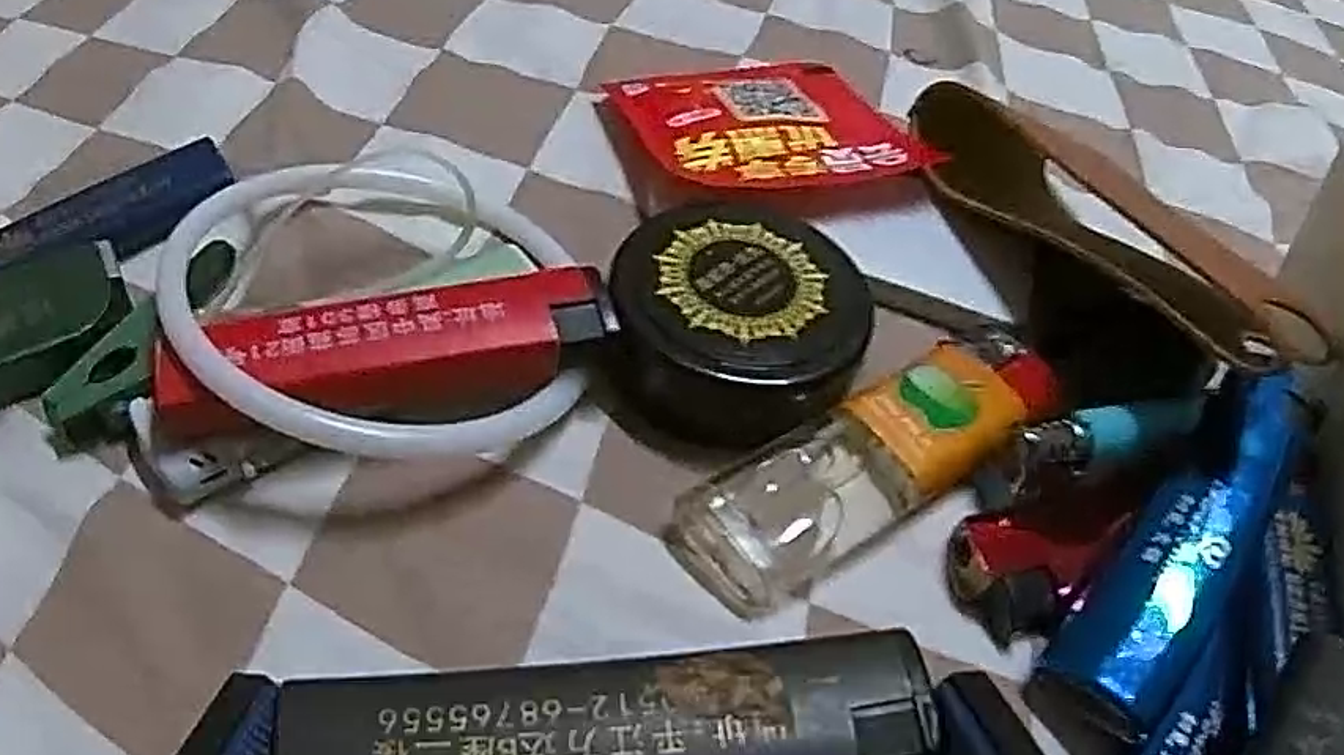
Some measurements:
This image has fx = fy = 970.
Judging by the image, how wide do you think the glossy round black tin at x=744, y=316 is?
Answer:
My estimate is 4.5cm.
What's the range from the camera to the glossy round black tin at x=744, y=316?
Answer:
16.5cm from the camera.
